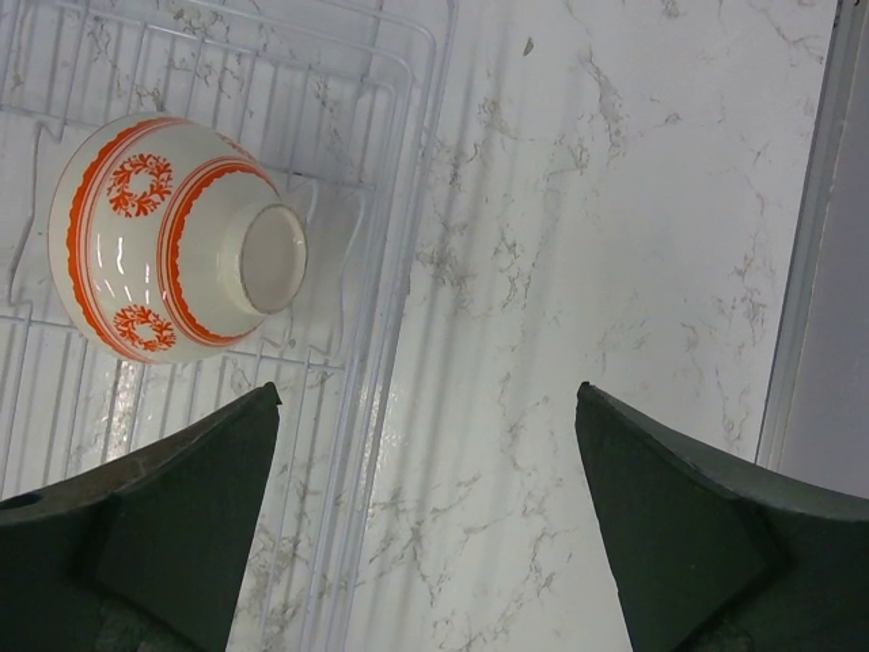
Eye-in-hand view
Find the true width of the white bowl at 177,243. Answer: 9.6 cm
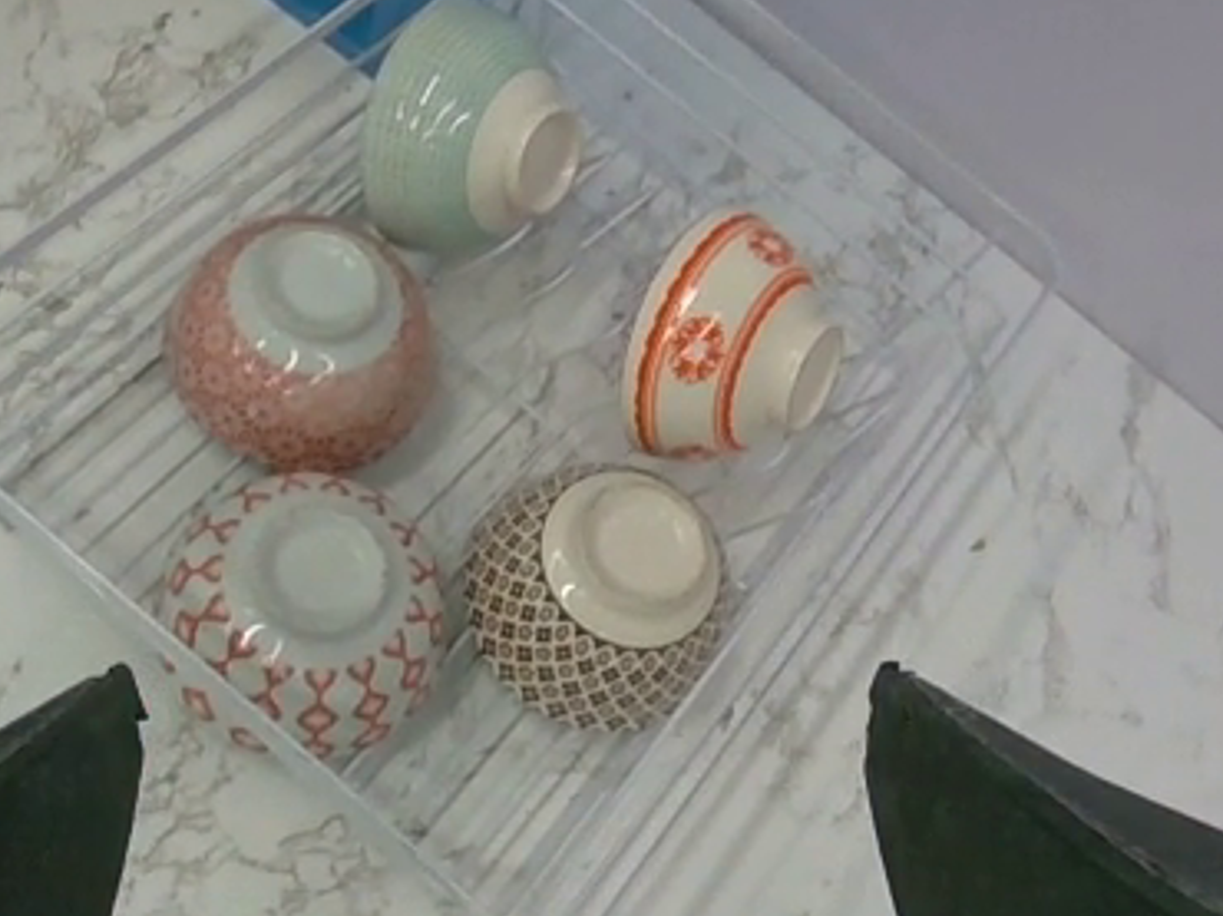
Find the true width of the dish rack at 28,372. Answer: 38.4 cm
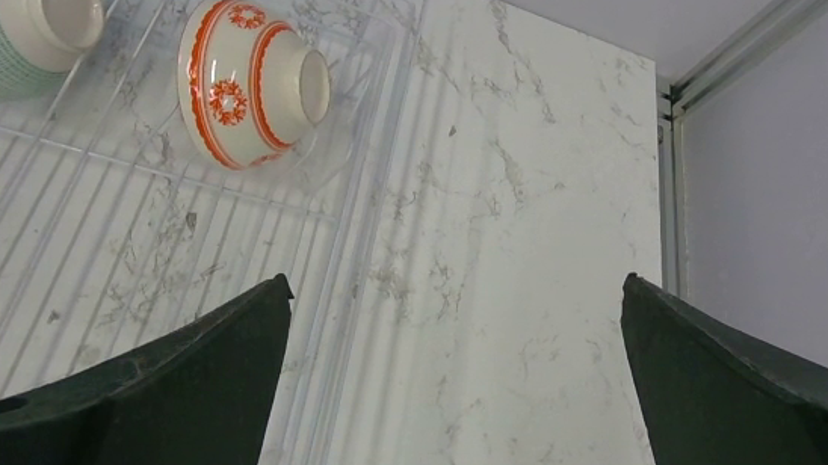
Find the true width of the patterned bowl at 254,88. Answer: 9.0 cm
